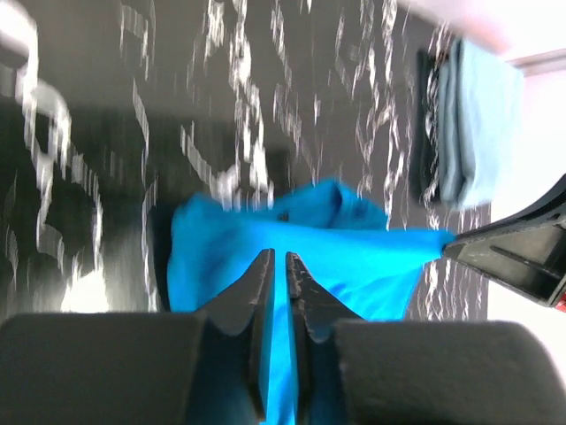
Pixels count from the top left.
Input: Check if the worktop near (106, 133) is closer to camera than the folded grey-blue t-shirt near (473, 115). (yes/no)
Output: Yes
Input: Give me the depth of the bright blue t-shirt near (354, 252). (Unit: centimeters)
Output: 25.1 cm from the camera.
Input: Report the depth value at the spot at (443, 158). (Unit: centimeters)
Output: Roughly 47.8 cm.
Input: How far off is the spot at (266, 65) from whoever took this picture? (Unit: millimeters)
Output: Roughly 266 mm from the viewpoint.
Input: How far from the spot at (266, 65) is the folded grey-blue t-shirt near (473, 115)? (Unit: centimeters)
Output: 33.0 cm
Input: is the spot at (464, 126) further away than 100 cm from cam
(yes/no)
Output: No
